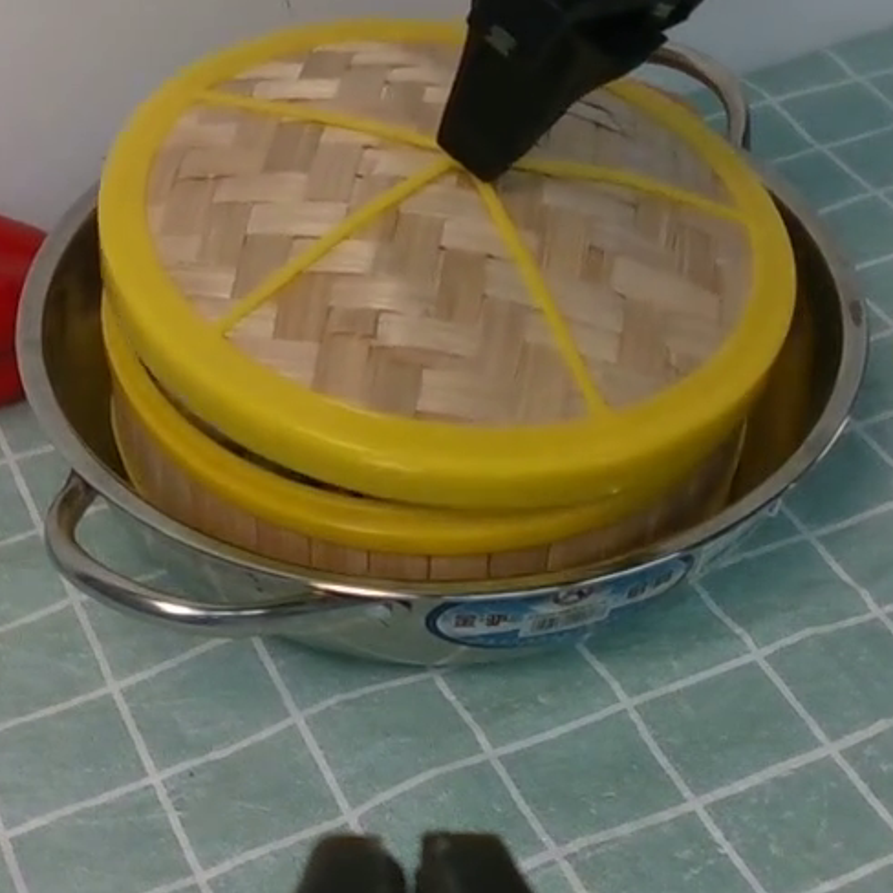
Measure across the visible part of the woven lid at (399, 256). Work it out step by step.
Physical size ~ 21.5 cm
Opposite edges: (106, 166), (765, 370)
Apparent size = sqrt((765 - 106)**2 + (370 - 166)**2) = 690 px
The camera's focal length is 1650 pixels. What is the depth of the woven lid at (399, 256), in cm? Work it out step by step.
Distance from the camera = focal length * physical size / apparent size = 1650 * 21.5 / 690 = 51.4 cm
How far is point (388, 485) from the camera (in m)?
0.462
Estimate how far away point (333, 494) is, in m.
0.474
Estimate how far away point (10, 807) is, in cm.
48.9
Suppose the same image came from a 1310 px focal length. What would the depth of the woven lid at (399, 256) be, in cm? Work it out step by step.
Distance from the camera = focal length * physical size / apparent size = 1310 * 21.5 / 690 = 40.8 cm
